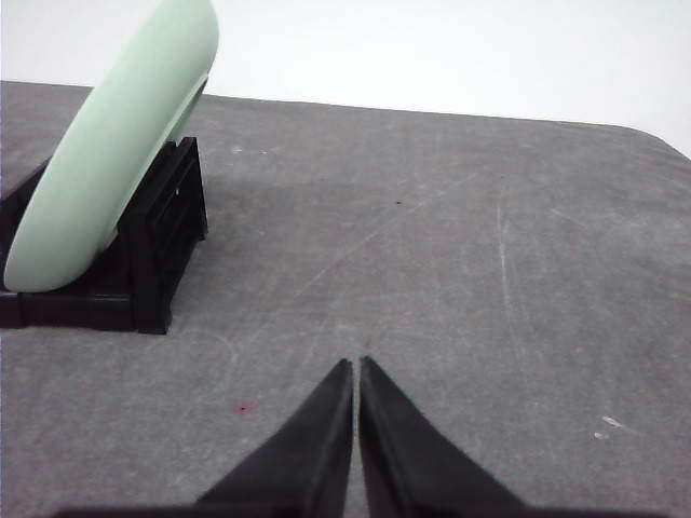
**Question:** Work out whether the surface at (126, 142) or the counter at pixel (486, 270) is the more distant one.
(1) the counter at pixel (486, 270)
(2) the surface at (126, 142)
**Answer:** 1

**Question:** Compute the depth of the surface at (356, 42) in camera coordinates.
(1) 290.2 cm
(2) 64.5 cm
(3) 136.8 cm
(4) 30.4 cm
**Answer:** 2

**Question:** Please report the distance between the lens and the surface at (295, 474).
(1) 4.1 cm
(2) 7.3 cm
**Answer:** 2

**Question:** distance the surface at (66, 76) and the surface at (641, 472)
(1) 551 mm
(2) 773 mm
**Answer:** 2

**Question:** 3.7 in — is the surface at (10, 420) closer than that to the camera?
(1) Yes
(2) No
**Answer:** 2

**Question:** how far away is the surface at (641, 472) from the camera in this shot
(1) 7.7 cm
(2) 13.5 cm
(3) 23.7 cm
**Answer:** 3

